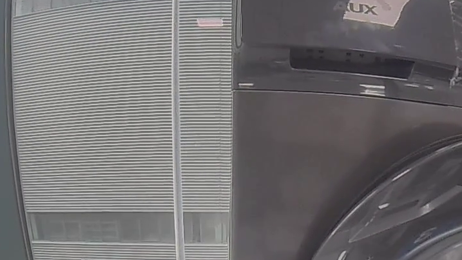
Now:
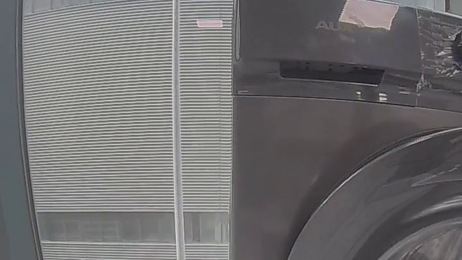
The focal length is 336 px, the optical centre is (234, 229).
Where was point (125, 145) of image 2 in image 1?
[121, 147]
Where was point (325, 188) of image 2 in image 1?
[341, 198]
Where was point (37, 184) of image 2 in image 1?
[34, 184]
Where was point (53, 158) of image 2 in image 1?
[50, 158]
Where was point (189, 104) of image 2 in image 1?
[188, 102]
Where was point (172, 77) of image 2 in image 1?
[171, 75]
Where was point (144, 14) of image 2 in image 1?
[141, 8]
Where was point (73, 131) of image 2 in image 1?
[66, 132]
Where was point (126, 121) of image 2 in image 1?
[122, 121]
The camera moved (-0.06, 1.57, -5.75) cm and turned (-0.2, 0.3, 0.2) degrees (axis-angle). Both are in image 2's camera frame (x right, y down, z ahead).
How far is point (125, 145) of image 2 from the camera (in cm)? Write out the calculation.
In image 1: (121, 147)
Lens distortion: too large to triangulate
Depth ≈ 102.0 cm
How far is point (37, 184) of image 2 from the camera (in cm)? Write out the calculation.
In image 1: (34, 184)
Lens distortion: too large to triangulate
Depth ≈ 105.5 cm
